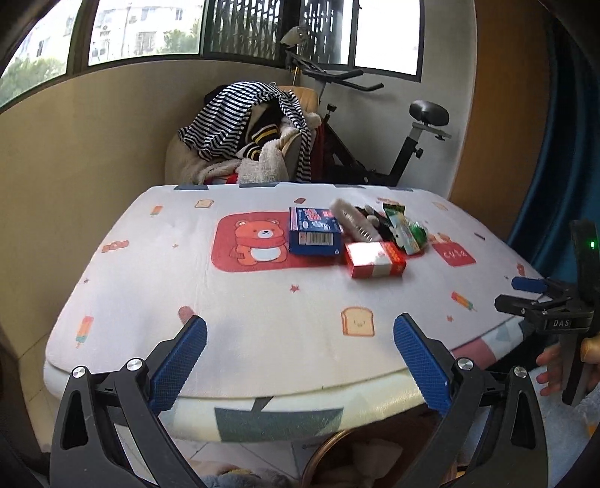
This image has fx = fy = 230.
**Question:** Is the camera more than 830 mm away from the spot at pixel [330, 64]?
**Answer:** yes

**Question:** Who's farther from the camera here, the spot at pixel [373, 316] or the spot at pixel [176, 360]?
**Answer:** the spot at pixel [373, 316]

**Question:** How do the spot at pixel [494, 243] and the spot at pixel [209, 325] compare, which is closer to the camera?
**Answer:** It looks like the spot at pixel [209, 325] is nearer.

**Question:** Report the depth value at the spot at pixel [381, 103]. [millimetres] Roughly is fine.
**Answer:** Maybe 1132 mm.

**Question:** Judging from the image, how far is the spot at pixel [373, 316] from the spot at pixel [366, 98] in millimetres? Roughly is fine.
**Answer:** That's roughly 1399 mm.

**Question:** Depth estimate for the spot at pixel [366, 98], please. [millimetres] Roughly is fine.
**Answer:** 1169 mm.

**Question:** Estimate how far the spot at pixel [209, 325] lies from the spot at pixel [176, 360] in the physical scene. [millimetres] Roughly is fine.
**Answer:** I get 184 mm.

